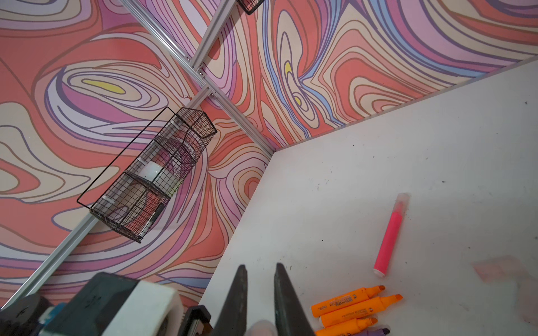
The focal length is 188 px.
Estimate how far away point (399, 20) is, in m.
0.386
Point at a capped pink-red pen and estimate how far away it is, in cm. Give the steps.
Position in the image: (389, 235)
Edges: (379, 274), (404, 193)
Size in pixels = sqrt((404 - 379)^2 + (274 - 193)^2) = 85 px
Real size: about 13.7 cm
Depth = focal length * real size / size in pixels = 188 * 13.7 / 85 = 30.3 cm
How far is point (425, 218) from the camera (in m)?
0.287
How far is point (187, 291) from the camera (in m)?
0.618
